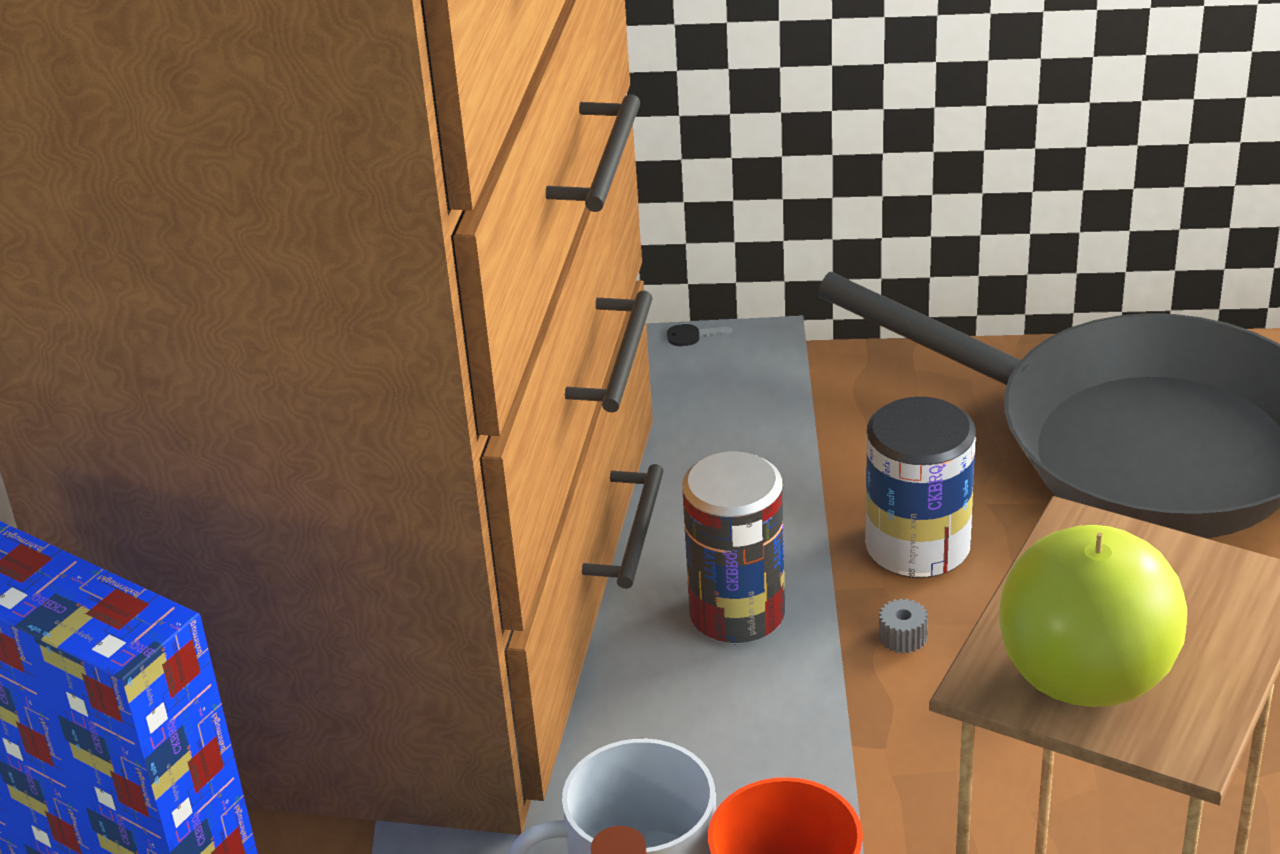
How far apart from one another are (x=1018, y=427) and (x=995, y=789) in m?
0.33

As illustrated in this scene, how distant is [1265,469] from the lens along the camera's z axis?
5.337 feet

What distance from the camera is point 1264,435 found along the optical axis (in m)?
1.66

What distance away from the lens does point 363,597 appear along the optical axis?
50.69 inches

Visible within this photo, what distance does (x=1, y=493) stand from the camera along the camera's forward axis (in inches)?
74.10

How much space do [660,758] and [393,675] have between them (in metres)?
0.17

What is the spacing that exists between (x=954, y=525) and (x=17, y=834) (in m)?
0.65

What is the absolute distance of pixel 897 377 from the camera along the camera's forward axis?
174.7 cm

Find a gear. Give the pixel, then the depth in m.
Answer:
(903, 626), 1.493 m

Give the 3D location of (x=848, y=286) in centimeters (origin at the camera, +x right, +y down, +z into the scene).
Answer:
(16.2, -10.9, 172.4)

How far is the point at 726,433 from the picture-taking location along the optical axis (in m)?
1.70

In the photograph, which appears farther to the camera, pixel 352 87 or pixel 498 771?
pixel 498 771

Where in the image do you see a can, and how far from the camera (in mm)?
(734, 547), 1458 mm

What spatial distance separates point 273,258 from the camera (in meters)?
1.15

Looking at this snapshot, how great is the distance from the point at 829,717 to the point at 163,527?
455 millimetres

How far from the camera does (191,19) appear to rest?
3.500ft

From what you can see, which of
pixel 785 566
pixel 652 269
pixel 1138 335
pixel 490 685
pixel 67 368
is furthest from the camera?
pixel 652 269

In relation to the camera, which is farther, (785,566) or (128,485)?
(785,566)

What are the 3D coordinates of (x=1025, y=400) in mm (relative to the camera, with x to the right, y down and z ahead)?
(289, -20, 1670)
